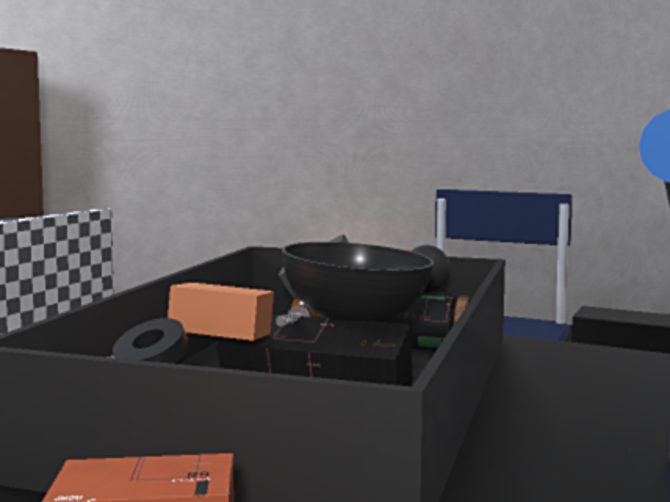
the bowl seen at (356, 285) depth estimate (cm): 86.1
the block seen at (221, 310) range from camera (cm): 85.2
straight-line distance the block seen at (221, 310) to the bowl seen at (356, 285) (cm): 14.5
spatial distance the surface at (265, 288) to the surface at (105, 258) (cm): 42.7
